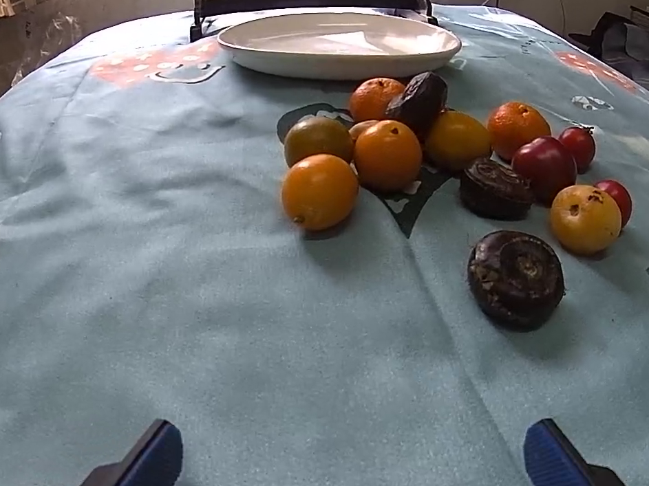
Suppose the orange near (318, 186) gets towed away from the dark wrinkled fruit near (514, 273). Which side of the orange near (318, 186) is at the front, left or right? left
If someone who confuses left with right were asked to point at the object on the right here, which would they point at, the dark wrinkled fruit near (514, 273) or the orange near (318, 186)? the orange
